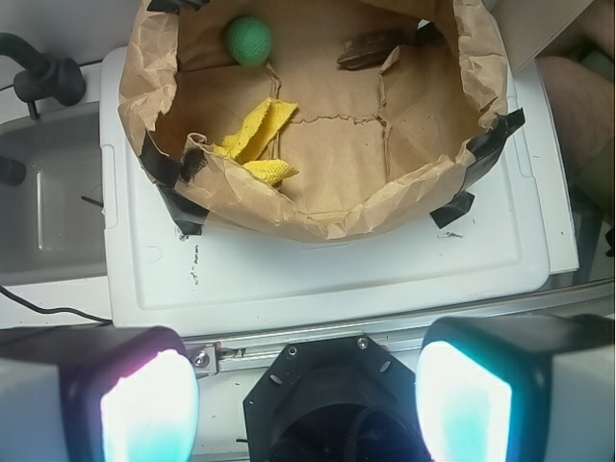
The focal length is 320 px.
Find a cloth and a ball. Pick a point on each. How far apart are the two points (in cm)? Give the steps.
Cloth: at (257, 134), depth ~ 28.2 cm
Ball: at (249, 41), depth ~ 25.9 cm
Offset across the image ~ 7.2 cm
Depth offset = 28.2 - 25.9 = 2.3 cm
Distance = sqrt(offset across the image**2 + depth offset**2) = sqrt(7.2**2 + 2.3**2) = 7.6 cm
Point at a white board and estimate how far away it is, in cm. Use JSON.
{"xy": [318, 279], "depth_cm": 29.0}
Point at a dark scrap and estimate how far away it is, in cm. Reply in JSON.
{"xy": [372, 51], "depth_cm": 28.4}
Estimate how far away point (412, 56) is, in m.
0.288
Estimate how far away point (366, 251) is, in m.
0.291
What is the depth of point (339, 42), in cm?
29.6
